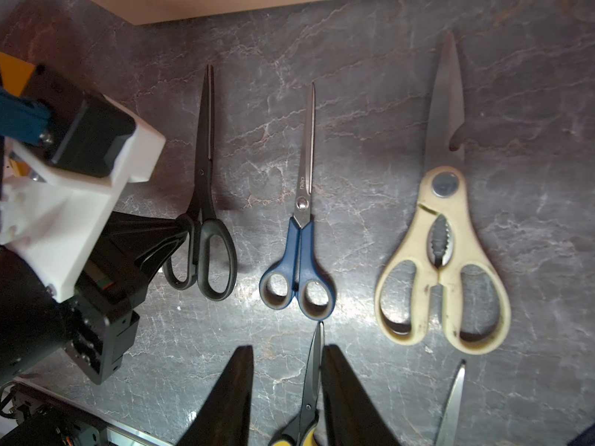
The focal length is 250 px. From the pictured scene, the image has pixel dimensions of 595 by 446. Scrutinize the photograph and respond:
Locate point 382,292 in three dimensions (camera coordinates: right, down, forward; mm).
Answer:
(66, 51, 202)

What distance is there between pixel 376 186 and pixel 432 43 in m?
0.091

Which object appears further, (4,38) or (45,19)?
(4,38)

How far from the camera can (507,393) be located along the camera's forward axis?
191 millimetres

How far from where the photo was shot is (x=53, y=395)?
1.189 ft

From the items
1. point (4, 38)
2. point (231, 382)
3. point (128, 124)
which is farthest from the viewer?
point (4, 38)

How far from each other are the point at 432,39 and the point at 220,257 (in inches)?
8.89

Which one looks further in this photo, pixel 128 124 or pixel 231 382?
pixel 128 124

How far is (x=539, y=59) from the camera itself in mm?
153

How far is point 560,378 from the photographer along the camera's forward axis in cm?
18.1

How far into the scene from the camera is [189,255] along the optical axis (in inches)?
8.32

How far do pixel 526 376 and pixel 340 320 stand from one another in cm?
12.9

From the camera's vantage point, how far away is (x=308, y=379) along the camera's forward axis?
0.231 metres

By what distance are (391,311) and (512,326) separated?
3.04 inches

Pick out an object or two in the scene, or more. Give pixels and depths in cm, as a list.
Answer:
- black-handled scissors (205,216): 21.5 cm

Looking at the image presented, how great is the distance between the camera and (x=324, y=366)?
9.1 centimetres

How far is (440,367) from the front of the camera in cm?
20.1

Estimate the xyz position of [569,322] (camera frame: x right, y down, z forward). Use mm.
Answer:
(175, 60, 174)
